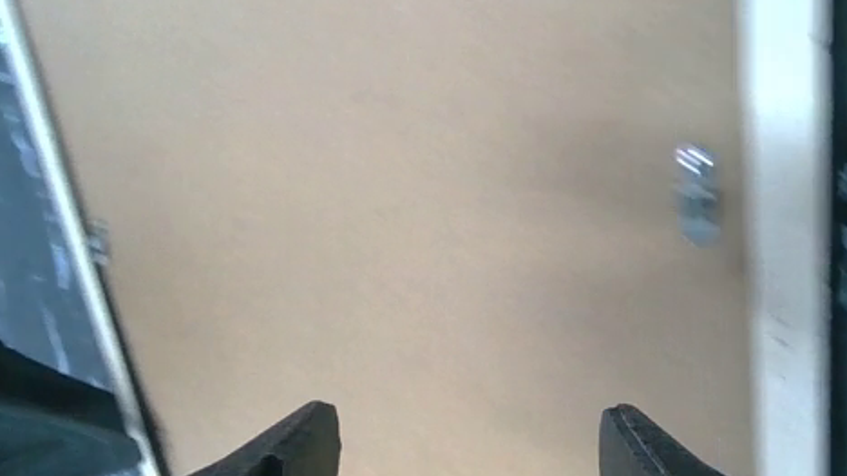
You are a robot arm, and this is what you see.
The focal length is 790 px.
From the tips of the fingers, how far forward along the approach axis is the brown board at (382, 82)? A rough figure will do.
12 cm
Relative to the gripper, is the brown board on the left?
yes
